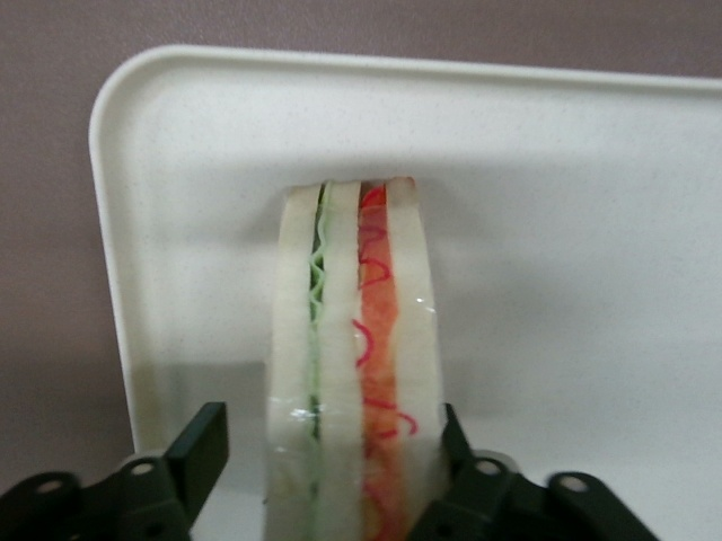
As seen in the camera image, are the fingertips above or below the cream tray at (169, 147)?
below
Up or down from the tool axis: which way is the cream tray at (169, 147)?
up
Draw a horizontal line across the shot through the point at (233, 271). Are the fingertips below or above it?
below
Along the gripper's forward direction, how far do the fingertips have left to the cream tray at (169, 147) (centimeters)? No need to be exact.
1 centimeter
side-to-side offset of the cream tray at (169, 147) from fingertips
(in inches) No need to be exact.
left by 2 inches
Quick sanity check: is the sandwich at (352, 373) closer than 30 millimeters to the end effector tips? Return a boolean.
false
